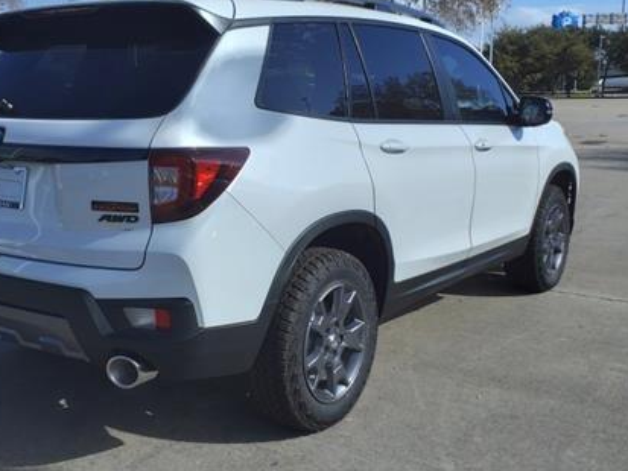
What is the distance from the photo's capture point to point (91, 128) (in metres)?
2.95

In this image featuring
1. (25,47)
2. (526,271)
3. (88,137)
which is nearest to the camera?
(88,137)

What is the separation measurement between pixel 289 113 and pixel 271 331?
896 mm

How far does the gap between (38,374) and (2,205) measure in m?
1.46

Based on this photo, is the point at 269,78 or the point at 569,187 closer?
the point at 269,78

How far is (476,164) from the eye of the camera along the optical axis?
15.4 feet

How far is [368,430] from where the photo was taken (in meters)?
3.71

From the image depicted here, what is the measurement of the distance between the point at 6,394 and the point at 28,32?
72.6 inches

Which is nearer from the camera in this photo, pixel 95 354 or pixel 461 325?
pixel 95 354

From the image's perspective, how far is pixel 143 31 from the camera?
3.16 meters

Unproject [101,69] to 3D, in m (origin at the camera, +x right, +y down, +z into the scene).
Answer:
(-0.86, -0.67, 3.18)

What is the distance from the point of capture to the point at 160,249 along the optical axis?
113 inches

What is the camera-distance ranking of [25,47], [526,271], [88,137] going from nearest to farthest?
1. [88,137]
2. [25,47]
3. [526,271]

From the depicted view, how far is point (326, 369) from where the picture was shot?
11.9 feet

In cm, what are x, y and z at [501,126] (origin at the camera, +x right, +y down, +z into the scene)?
(115, -67, 508)

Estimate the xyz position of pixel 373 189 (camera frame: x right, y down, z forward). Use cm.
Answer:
(27, -21, 370)

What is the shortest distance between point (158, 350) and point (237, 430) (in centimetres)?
92

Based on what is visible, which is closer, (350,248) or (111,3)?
(111,3)

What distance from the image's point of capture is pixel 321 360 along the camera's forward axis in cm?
359

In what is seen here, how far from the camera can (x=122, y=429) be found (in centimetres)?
370

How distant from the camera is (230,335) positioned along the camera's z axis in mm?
3042

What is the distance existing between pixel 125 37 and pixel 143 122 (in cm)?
50

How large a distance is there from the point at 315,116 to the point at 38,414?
6.44ft
